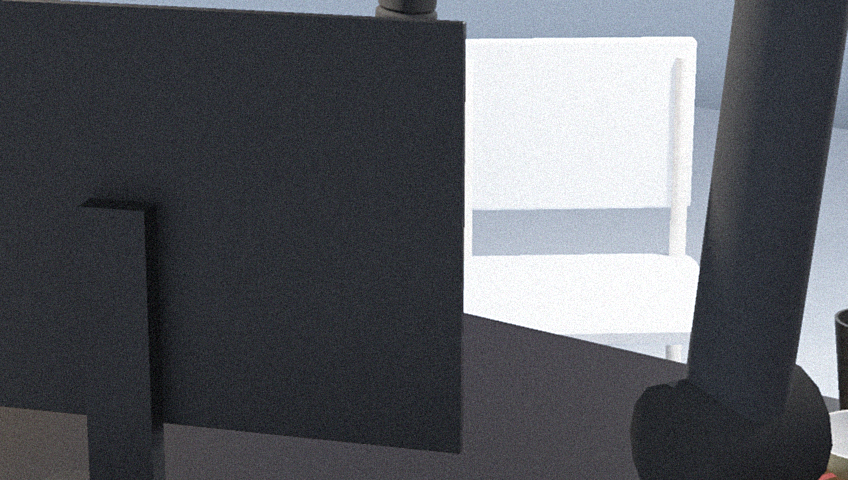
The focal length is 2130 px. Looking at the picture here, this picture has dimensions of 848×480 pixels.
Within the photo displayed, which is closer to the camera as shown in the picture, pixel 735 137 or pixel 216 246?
pixel 735 137

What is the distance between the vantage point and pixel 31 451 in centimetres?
190.8

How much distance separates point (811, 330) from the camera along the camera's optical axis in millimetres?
4827

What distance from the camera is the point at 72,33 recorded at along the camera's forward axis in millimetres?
1637

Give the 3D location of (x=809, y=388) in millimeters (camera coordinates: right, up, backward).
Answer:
(282, -109, -1562)

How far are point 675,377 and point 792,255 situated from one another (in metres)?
0.63

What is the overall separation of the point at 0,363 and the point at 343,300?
0.993 ft

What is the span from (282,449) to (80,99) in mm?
420

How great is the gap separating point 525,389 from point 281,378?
0.45m

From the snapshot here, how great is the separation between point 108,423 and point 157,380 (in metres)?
0.05

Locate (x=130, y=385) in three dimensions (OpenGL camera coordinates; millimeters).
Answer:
(-231, -114, -1677)

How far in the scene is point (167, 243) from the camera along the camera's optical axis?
166.4 cm

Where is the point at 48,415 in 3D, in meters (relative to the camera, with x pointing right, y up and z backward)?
(-0.351, -0.164, -1.994)

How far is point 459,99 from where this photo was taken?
5.149 feet

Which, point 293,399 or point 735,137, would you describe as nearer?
point 735,137

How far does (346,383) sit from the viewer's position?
1.66m

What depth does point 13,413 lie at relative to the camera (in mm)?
1998

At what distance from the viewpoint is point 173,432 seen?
195.3cm

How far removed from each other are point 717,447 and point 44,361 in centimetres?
55.9

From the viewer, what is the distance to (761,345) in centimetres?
150.5
